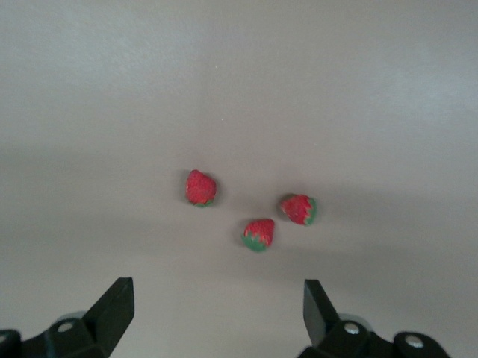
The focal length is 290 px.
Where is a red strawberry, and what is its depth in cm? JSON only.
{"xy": [199, 186], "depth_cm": 28.5}
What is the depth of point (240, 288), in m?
0.331
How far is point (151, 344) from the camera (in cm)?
34.7
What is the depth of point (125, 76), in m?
0.283
